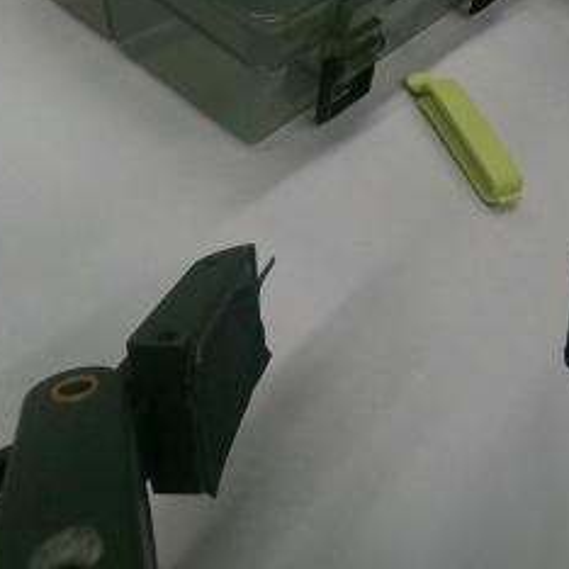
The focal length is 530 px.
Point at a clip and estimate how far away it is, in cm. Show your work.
Location: (468, 137)
Edge pixels: (448, 148), (487, 122)
Size in pixels = √((487 − 448)² + (148 − 122)²) = 47 px
Real size ≈ 1.6 cm
Depth = focal length × real size ÷ size in pixels = 530 × 1.6 ÷ 47 = 18.0 cm
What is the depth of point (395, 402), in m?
0.140
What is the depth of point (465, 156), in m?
0.190
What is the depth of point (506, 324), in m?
0.163
